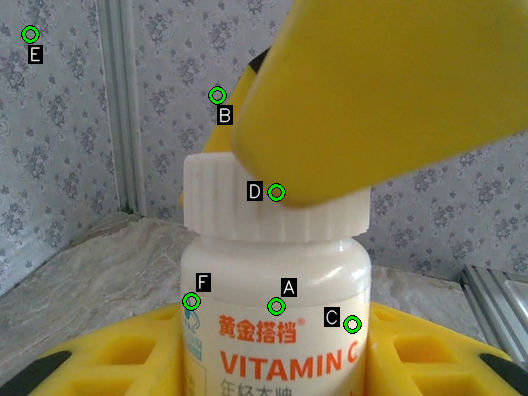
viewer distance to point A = 5.8 centimeters
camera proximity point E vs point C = Point C
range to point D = 4.6 centimeters
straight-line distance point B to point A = 59.4 centimeters
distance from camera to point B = 60.5 centimeters
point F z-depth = 6.5 centimeters
